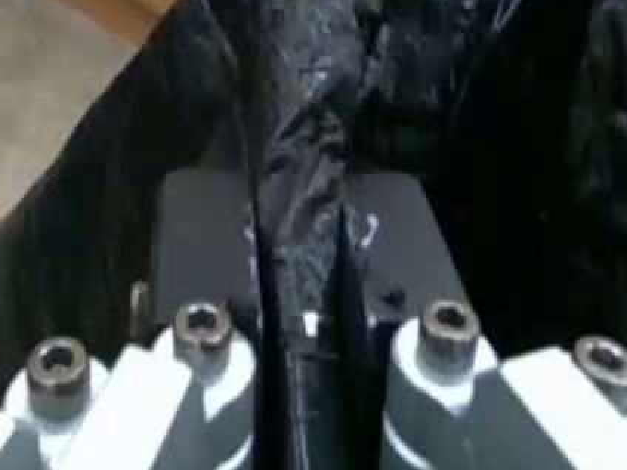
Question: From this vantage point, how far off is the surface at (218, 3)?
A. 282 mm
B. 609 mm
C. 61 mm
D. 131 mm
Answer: D

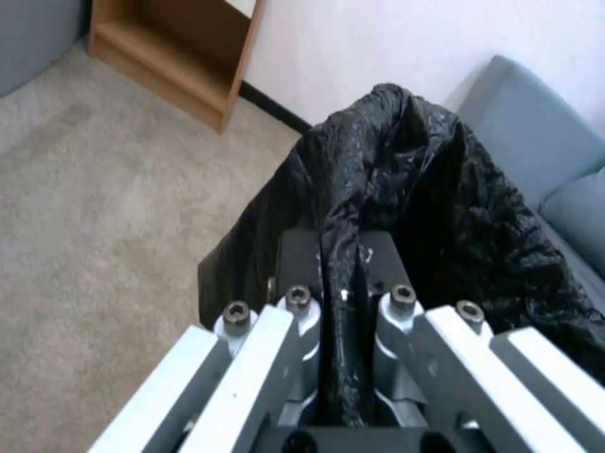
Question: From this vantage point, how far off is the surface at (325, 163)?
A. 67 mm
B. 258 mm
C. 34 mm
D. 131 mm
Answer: D

